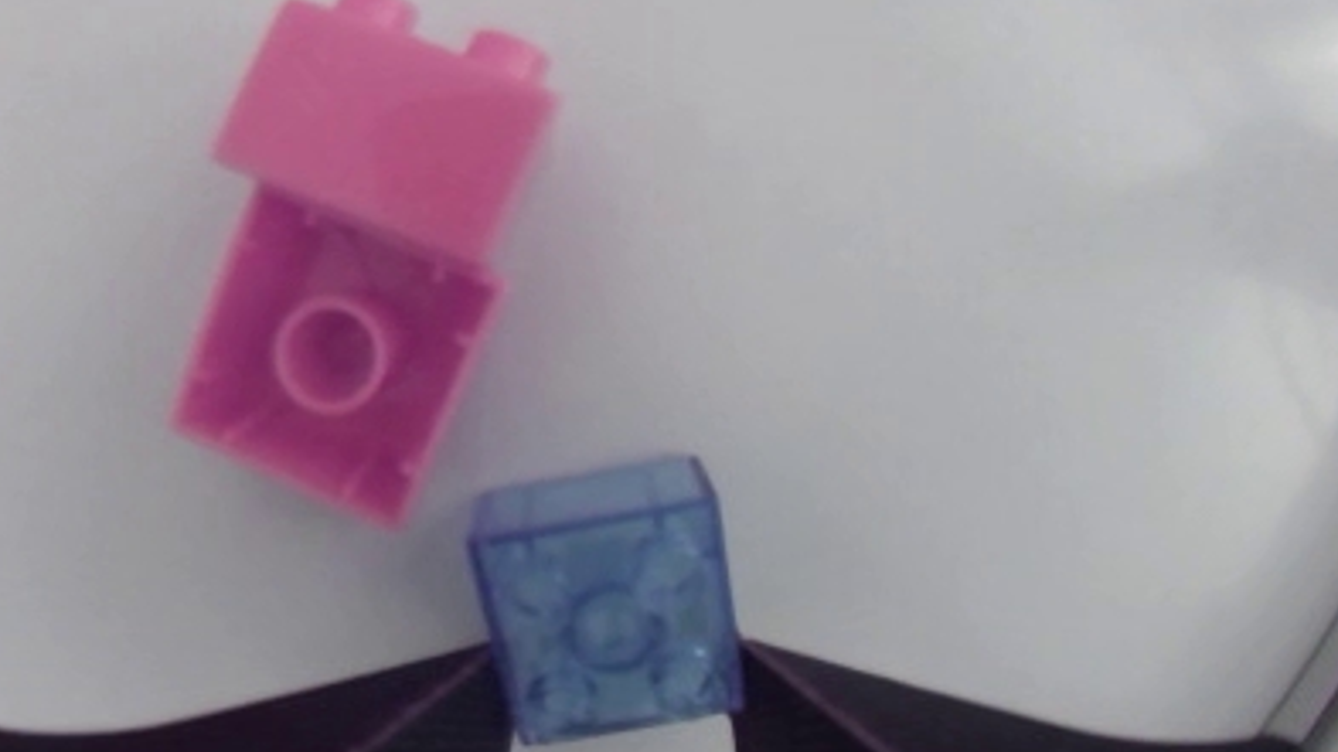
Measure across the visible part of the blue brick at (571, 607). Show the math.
True size ≈ 3.1 cm
Edge pixels: (487, 623), (728, 579)
Size in the image = √((728 - 487)² + (623 - 579)²) = 245 px
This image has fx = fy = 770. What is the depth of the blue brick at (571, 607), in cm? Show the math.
Depth = focal length · true size / size in the image = 770 · 3.1 / 245 = 9.7 cm
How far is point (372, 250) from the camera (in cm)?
8.3
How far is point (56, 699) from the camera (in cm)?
10.9
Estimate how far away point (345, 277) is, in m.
0.084
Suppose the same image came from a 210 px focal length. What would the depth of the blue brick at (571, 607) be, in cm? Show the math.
Depth = focal length · true size / size in the image = 210 · 3.1 / 245 = 2.7 cm
